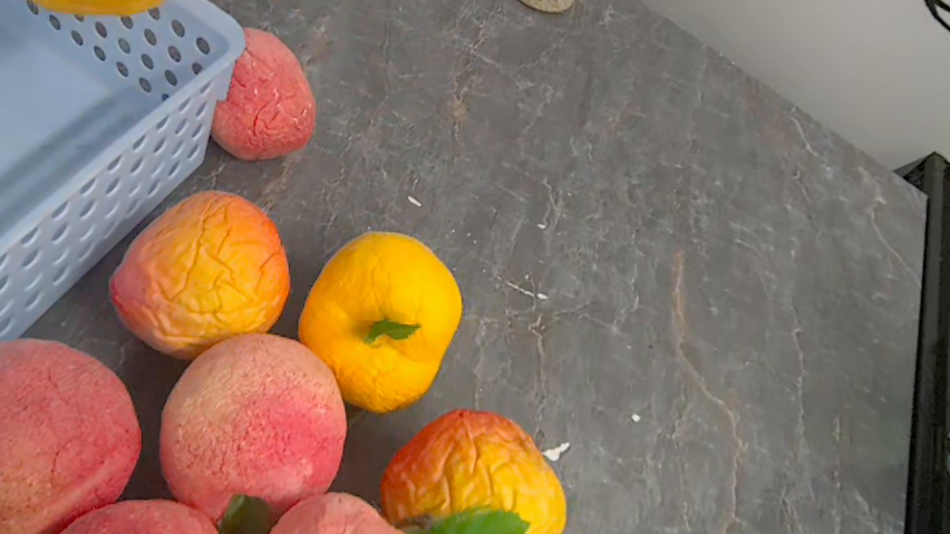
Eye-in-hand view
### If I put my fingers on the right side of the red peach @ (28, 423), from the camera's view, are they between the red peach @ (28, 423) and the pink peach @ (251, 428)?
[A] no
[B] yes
B

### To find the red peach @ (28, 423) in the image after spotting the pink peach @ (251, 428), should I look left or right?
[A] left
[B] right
A

